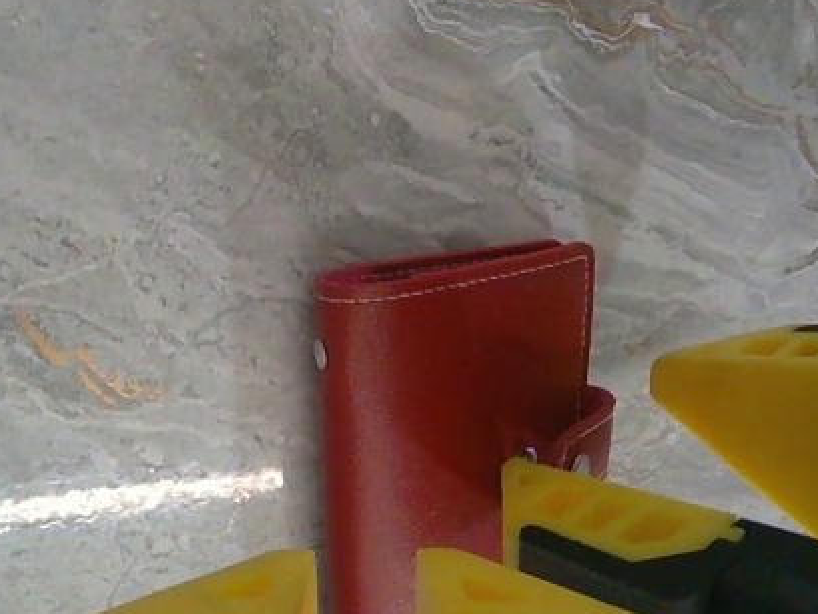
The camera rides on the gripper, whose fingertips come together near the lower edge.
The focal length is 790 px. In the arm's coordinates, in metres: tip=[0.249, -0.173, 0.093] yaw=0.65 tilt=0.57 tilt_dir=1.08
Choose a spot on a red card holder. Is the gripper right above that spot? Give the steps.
Red card holder: at (454, 356)
Spot straight below the gripper: (165, 392)
Error right in the image: about 0.059 m
Error up in the image: about 0.004 m
Image right, in the arm's axes = (cos(yaw), sin(yaw)) = (cos(0.65), sin(0.65)) = (0.796, 0.605)
Image up, in the arm's axes = (-sin(yaw), cos(yaw)) = (-0.605, 0.796)
Move = error right * image right + error up * image up = 0.059 * (0.796, 0.605) + 0.004 * (-0.605, 0.796) = (0.045, 0.039) m
Target = tip + move = (0.249, -0.173) + (0.045, 0.039) = (0.294, -0.134) m
Distance to move = sqrt(0.045^2 + 0.039^2) = 0.060 m
Lined up (within 0.02 m)? 0.060 >= 0.02, so no
